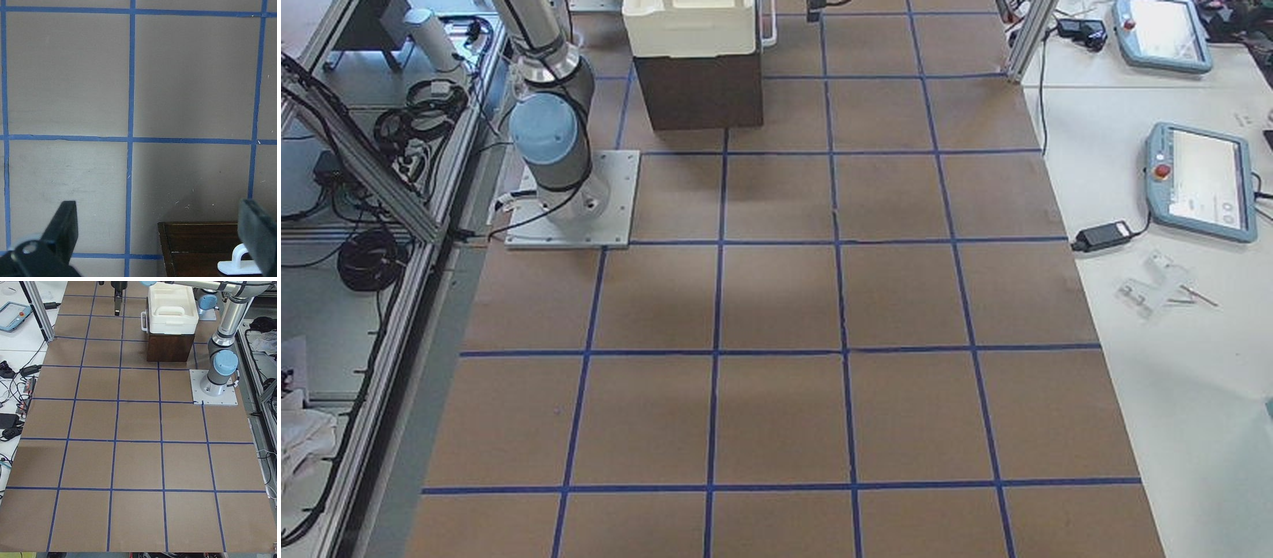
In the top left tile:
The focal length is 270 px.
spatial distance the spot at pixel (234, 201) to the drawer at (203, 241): 123 millimetres
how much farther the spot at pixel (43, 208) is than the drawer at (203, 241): 79 millimetres
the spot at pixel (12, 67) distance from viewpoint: 508 millimetres
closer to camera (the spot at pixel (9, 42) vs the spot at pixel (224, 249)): The spot at pixel (224, 249)
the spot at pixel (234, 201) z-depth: 535 millimetres
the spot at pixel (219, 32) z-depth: 503 millimetres
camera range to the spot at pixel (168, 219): 537 millimetres
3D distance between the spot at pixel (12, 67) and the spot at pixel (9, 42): 47 millimetres
